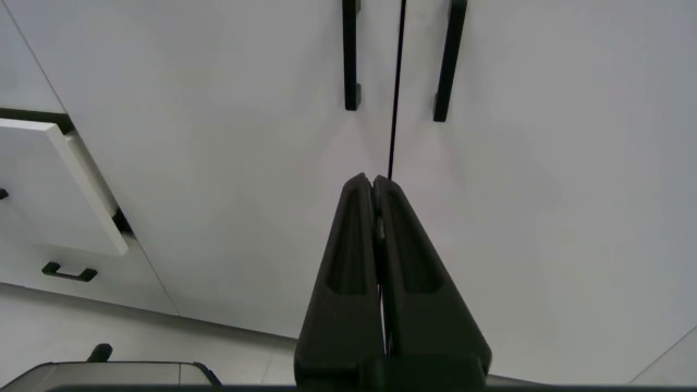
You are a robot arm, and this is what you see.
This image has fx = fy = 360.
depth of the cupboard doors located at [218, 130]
37.6 cm
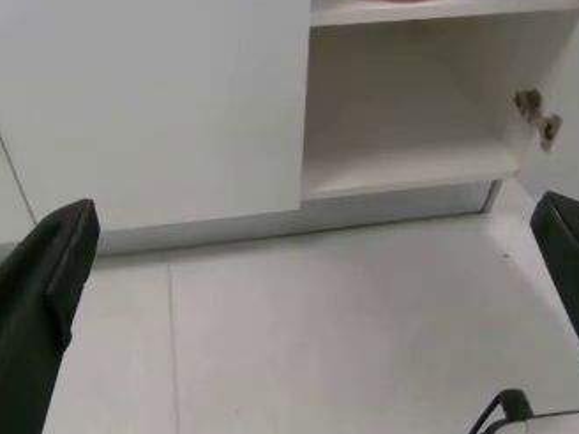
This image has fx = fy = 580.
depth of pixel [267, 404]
77.2 cm
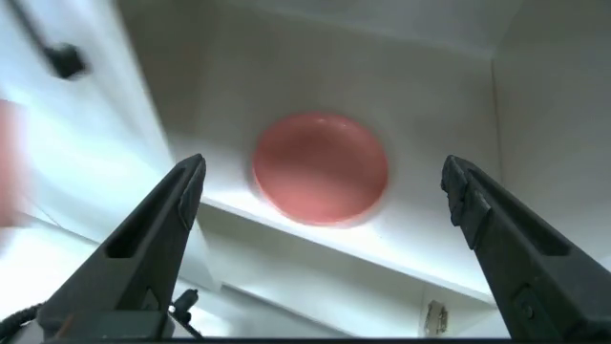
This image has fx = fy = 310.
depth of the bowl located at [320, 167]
36.6 cm
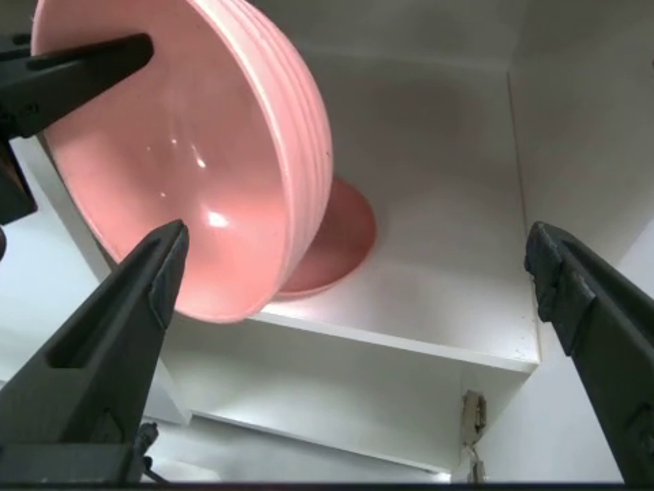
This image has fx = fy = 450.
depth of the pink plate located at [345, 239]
39.3 cm
